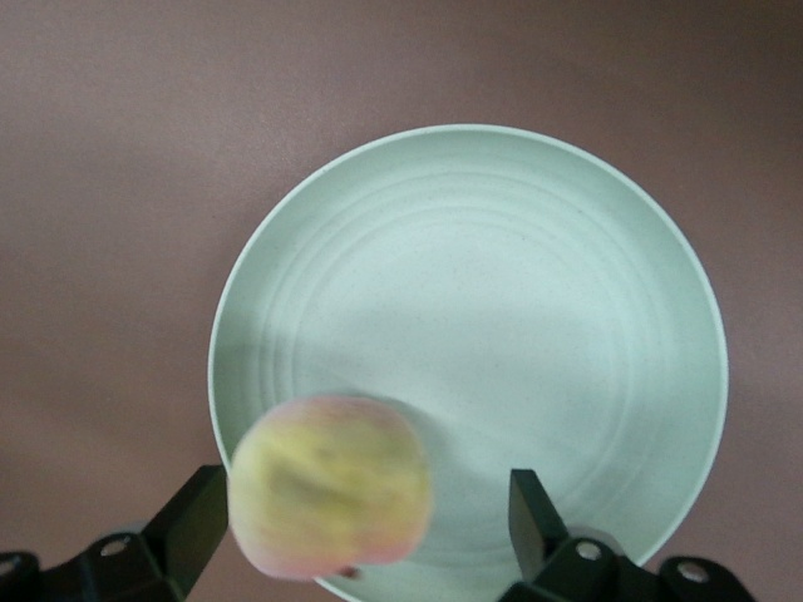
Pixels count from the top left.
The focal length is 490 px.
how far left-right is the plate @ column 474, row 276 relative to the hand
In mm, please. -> Right 45 millimetres.
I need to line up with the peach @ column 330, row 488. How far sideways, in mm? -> Left 18 millimetres.
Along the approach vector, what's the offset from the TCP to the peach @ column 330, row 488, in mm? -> 24 millimetres.
